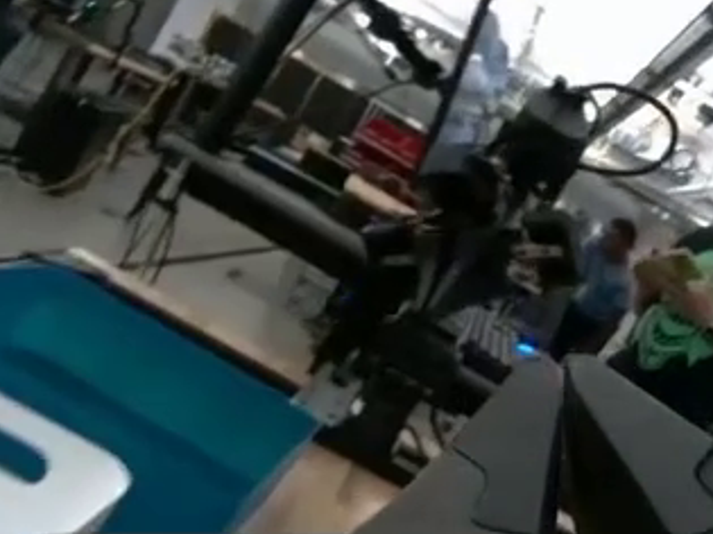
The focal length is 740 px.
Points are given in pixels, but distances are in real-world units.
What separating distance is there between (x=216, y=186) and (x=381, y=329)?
515mm

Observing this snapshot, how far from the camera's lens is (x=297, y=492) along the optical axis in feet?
2.031

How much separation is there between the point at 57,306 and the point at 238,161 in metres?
0.605

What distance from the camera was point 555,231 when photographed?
21.50 inches

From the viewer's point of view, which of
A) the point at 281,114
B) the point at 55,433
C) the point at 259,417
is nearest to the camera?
the point at 55,433

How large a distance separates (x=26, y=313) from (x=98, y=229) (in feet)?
12.057

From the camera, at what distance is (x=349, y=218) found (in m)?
1.142

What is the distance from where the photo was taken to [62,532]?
36.7 centimetres

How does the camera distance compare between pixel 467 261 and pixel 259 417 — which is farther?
pixel 259 417

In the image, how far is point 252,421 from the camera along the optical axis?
0.604m

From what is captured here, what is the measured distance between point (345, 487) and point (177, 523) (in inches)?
10.14

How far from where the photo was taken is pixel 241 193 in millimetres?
1141

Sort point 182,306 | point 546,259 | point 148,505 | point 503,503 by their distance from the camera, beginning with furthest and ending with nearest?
point 182,306 → point 546,259 → point 148,505 → point 503,503

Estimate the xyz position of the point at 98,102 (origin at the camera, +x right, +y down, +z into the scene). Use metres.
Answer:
(-1.324, -0.865, 4.146)

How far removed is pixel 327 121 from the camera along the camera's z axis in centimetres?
413.7

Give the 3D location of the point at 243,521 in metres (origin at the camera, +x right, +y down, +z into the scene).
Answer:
(-0.069, 0.162, 0.489)

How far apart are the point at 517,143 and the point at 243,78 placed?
64.9 centimetres

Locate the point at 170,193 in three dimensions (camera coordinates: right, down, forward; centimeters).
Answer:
(-28.1, -11.6, 121.6)

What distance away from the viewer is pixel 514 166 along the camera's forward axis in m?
0.612

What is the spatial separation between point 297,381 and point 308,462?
14.3cm

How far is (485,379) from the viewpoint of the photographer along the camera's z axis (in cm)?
106.5

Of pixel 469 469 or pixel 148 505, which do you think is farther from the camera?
pixel 148 505

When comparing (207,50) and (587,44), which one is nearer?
(587,44)
